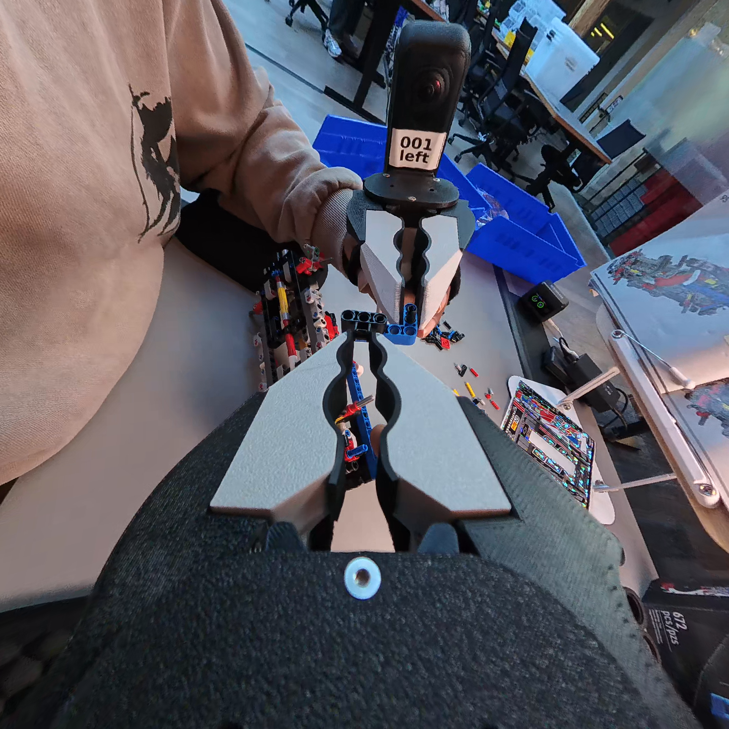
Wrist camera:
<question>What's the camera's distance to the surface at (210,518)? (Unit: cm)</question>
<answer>6.2</answer>
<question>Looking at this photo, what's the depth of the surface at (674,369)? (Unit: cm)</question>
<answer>34.5</answer>
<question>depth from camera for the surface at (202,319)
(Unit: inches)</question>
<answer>12.9</answer>
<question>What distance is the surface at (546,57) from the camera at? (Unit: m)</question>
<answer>3.218</answer>
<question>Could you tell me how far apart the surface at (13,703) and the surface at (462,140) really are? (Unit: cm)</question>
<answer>437.5</answer>
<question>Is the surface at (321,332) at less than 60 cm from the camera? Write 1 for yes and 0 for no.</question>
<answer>1</answer>
